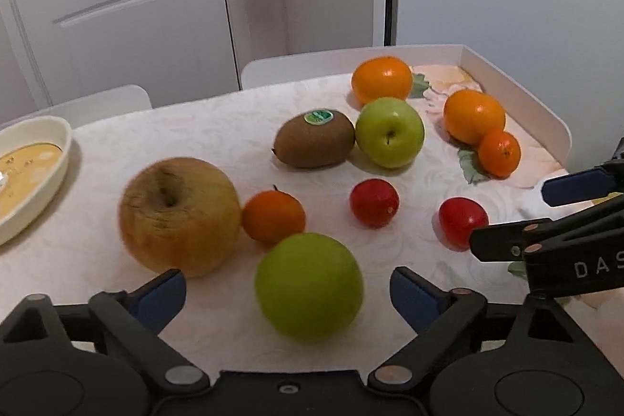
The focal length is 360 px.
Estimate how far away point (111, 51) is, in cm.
109.7
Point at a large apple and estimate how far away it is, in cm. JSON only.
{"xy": [181, 208], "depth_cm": 18.1}
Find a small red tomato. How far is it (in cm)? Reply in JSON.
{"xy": [374, 200], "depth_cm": 22.2}
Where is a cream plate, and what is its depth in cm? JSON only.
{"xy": [4, 183], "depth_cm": 29.8}
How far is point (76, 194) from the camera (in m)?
0.28
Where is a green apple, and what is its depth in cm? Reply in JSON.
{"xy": [308, 284], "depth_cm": 15.4}
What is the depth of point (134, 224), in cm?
17.8
